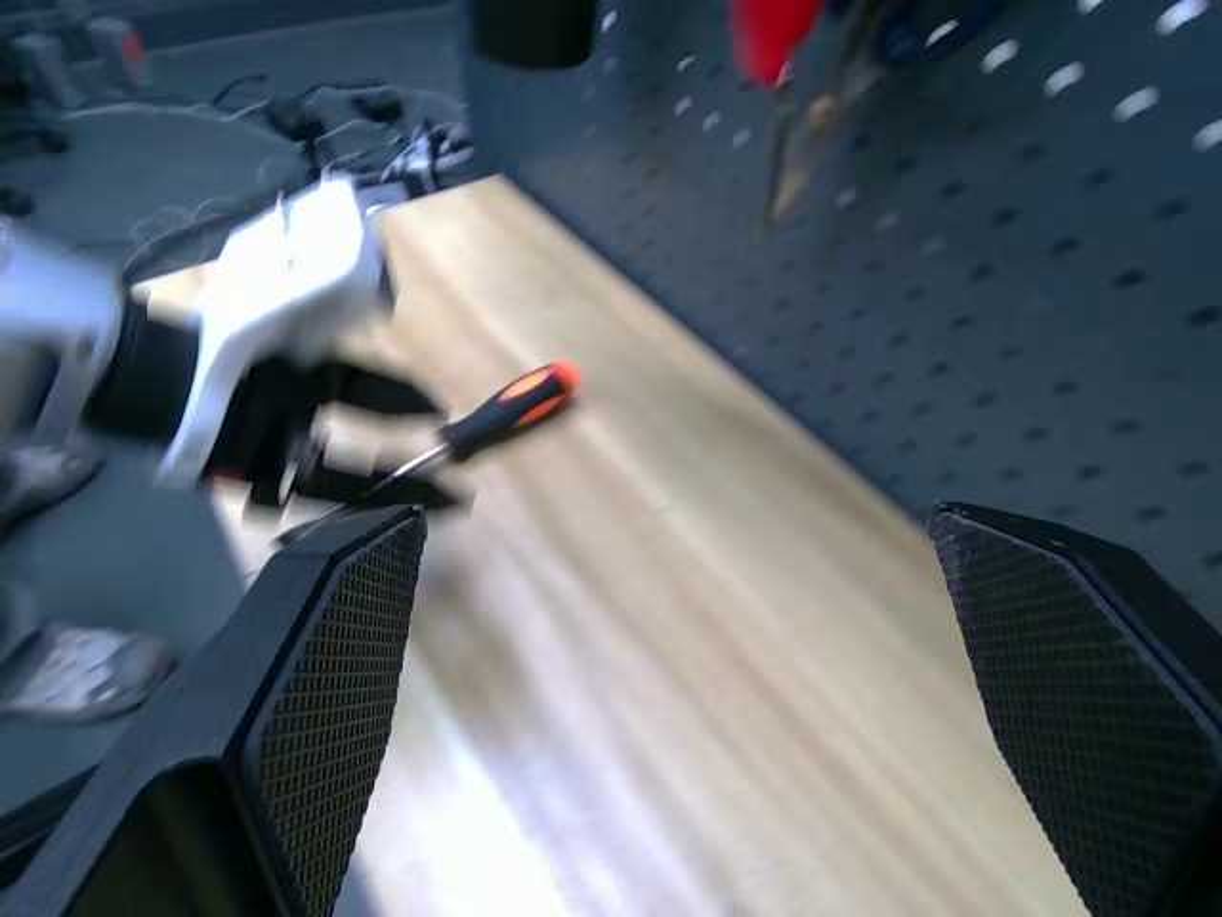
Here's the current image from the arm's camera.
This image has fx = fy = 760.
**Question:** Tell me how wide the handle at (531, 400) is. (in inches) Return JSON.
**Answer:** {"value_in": 1.0}

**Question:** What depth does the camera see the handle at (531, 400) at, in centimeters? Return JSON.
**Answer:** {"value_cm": 42.2}

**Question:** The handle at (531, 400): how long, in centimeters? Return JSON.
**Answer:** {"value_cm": 8.9}

